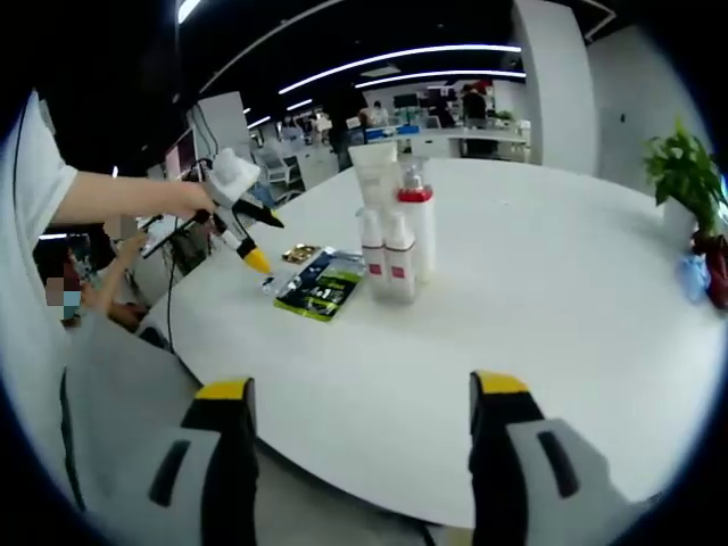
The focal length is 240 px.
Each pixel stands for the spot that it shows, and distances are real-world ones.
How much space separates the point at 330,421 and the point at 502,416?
0.169 meters

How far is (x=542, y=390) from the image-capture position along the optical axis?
0.155m

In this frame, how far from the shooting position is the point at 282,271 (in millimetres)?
423

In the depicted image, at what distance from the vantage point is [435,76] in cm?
362.2

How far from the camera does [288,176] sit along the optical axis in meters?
3.142

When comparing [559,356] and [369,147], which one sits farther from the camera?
[369,147]

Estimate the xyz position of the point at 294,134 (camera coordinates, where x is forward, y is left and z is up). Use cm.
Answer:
(383.3, 127.9, 258.1)

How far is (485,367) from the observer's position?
0.197 m

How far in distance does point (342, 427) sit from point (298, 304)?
0.194 meters

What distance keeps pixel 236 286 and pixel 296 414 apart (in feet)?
1.003

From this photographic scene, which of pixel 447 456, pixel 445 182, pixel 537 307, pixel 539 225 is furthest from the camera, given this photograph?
pixel 445 182

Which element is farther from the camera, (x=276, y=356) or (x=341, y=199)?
(x=341, y=199)

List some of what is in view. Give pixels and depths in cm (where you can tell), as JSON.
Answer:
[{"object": "pouch", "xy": [319, 286], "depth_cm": 35.6}, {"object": "potted plant", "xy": [684, 181]}]

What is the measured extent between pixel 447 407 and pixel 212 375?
28.2 cm

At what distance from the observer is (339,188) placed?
0.826 metres

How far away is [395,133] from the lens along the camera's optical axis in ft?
8.219

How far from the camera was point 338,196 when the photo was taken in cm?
73.9

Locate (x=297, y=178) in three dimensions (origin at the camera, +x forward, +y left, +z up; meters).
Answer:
(3.189, 0.937, 1.362)
